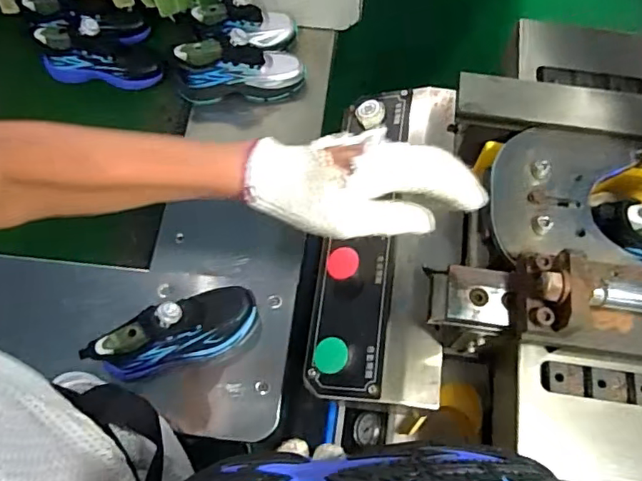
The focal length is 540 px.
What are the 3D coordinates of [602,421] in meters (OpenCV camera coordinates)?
(0.256, 0.165, 0.484)

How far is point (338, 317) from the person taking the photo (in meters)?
0.626

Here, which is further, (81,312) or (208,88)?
(208,88)

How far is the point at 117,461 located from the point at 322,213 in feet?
0.970

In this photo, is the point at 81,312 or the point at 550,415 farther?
the point at 81,312

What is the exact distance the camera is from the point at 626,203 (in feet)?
1.859

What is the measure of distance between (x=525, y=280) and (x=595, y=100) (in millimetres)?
250

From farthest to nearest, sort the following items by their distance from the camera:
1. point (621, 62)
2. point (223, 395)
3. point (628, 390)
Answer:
point (223, 395) > point (621, 62) > point (628, 390)

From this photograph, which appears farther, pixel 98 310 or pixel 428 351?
pixel 98 310

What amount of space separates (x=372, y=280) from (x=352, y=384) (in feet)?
0.400

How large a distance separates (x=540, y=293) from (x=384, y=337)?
0.669 feet

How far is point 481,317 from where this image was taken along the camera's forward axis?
499mm

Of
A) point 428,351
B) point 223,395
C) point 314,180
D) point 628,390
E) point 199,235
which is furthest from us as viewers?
point 199,235

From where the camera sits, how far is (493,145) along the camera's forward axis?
610 millimetres

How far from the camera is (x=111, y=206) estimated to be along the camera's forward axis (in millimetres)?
461

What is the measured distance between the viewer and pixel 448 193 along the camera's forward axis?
0.400 metres

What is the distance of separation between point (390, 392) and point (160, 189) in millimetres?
324

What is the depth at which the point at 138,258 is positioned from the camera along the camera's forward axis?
87.6cm

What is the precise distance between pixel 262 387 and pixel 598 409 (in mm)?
459

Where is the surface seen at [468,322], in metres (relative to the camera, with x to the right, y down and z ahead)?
(0.138, 0.077, 0.499)

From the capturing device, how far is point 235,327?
797 millimetres

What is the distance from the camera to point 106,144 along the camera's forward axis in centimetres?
42.8

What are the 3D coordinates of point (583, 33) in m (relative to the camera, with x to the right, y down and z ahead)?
(0.327, -0.258, 0.665)
